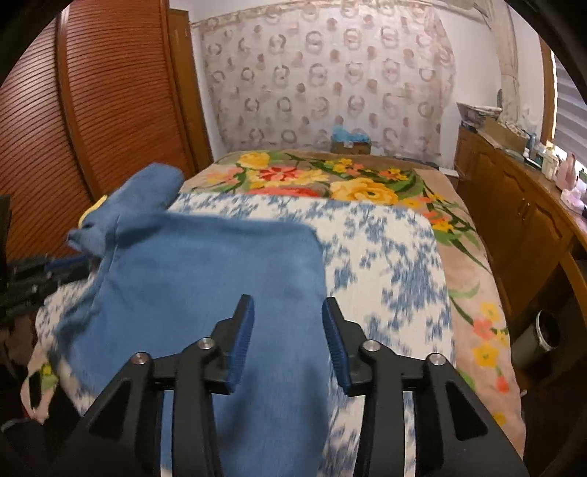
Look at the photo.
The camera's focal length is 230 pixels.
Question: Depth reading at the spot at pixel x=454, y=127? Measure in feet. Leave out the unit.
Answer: 4.6

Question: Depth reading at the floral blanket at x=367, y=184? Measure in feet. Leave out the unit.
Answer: 3.3

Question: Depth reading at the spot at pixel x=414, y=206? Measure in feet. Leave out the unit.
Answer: 2.8

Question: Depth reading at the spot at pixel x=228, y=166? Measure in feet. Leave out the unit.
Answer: 4.2

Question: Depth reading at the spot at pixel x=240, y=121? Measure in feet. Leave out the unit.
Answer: 6.5

